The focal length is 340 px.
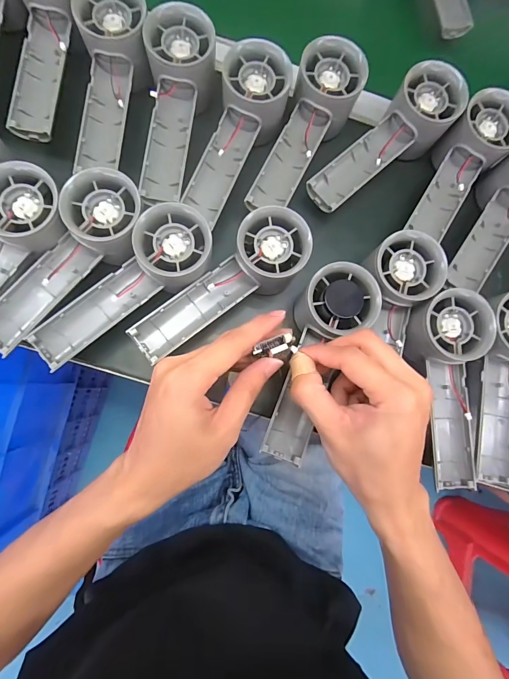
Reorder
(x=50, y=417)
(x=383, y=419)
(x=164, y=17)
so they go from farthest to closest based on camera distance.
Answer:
(x=50, y=417), (x=164, y=17), (x=383, y=419)

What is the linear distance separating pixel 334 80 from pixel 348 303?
0.200 metres

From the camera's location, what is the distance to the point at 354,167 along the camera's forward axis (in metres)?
0.321

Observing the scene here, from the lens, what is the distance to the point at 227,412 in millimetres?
227

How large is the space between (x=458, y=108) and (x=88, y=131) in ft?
1.045

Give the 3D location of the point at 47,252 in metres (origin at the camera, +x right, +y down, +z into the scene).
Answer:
(-0.163, -0.069, 0.271)

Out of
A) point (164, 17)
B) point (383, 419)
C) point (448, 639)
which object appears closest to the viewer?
point (383, 419)

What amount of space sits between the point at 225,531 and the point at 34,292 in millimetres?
301

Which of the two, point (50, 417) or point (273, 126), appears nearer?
point (273, 126)

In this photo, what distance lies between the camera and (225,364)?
0.216 m

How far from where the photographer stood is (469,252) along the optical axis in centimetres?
31.8

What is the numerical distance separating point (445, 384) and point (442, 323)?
53 millimetres

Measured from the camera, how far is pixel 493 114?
1.006ft

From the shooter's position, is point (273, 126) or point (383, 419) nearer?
point (383, 419)

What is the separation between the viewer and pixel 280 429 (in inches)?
10.67

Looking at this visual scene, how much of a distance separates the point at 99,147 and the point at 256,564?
418 millimetres

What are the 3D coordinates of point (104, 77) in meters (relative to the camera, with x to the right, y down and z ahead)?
(-0.130, -0.227, 0.299)

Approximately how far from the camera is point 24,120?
11.31 inches

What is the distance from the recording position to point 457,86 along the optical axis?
0.970 ft

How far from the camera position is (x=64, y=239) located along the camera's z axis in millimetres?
273

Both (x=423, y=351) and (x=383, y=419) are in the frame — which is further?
(x=423, y=351)

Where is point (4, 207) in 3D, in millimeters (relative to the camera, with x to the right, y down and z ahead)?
(-186, -98, 256)
